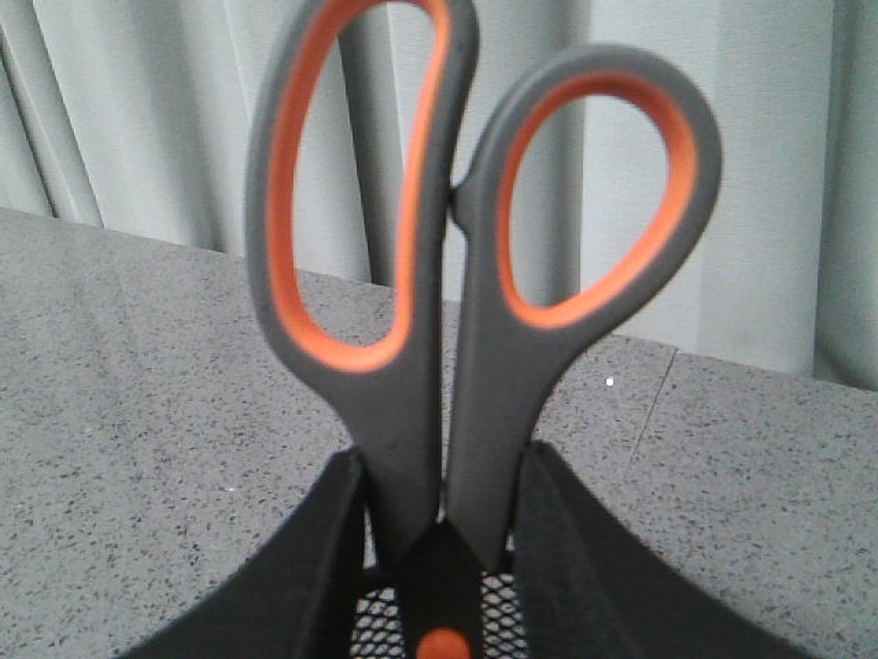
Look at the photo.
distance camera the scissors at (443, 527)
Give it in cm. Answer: The scissors at (443, 527) appear at a camera distance of 10.5 centimetres.
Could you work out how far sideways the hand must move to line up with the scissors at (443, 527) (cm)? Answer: The TCP must translate sideways to align with the scissors at (443, 527), by 0.1 centimetres to the left.
